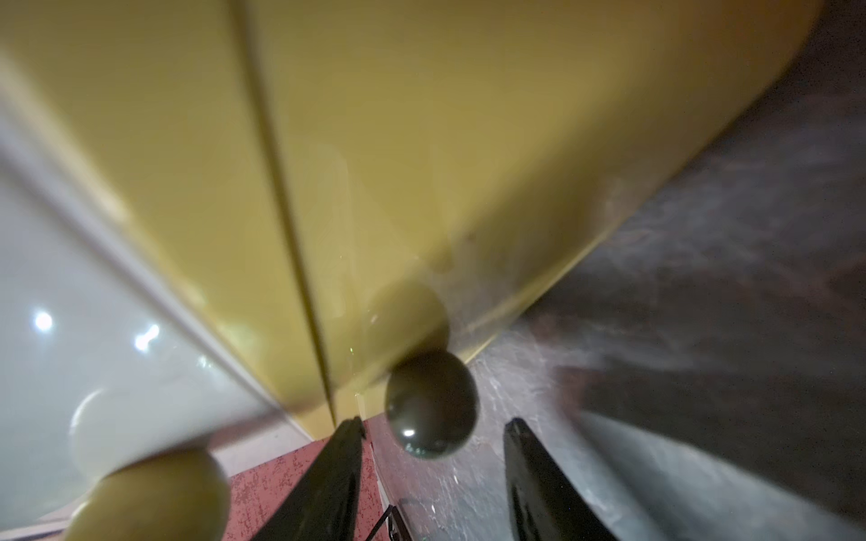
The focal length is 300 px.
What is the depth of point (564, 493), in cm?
6.4
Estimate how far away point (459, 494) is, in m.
0.198
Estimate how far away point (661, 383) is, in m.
0.065
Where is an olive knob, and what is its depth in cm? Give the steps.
Location: (431, 393)
Edge pixels: (388, 420), (476, 389)
Span in the image = √((476 − 388)² + (420 − 389)²) = 93 px
Actual span ≈ 2.6 cm
Distance = focal length × actual span ÷ span in the image = 300 × 2.6 ÷ 93 = 8.4 cm
